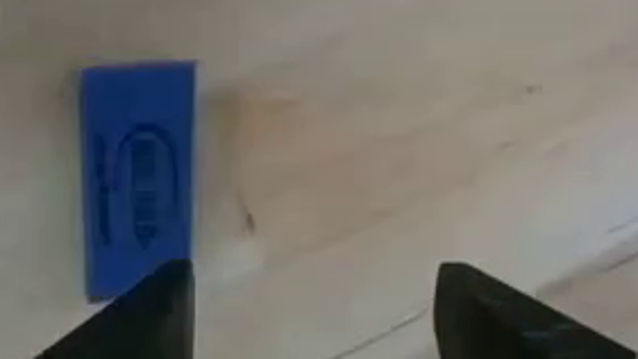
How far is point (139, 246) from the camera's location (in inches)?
5.53

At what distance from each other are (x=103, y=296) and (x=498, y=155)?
0.094 metres

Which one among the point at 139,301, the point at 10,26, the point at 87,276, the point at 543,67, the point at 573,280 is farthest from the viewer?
the point at 573,280

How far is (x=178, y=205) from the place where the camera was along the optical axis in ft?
0.459

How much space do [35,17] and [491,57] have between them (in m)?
0.094

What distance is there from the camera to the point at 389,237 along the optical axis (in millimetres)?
172

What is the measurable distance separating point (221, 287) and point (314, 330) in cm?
2.9

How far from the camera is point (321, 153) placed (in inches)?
6.07

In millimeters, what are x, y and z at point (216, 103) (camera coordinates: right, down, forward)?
(-20, -15, 139)

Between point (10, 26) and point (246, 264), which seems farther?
point (246, 264)

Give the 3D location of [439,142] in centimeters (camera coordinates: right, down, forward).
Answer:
(2.6, -0.8, 16.5)

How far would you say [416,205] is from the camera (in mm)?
171

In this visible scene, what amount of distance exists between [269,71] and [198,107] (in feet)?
0.050

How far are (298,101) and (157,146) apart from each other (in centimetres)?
3.0

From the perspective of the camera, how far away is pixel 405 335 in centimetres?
18.9

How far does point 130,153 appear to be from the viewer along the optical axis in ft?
0.434

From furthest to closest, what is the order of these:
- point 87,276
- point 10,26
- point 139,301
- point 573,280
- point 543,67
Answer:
point 573,280 → point 543,67 → point 87,276 → point 10,26 → point 139,301

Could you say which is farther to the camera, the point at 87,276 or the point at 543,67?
the point at 543,67

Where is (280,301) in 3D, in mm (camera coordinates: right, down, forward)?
(-9, 27, 167)

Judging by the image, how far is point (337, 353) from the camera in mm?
182

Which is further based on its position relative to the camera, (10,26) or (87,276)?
(87,276)

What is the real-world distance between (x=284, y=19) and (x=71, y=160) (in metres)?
0.048

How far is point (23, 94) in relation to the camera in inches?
4.86
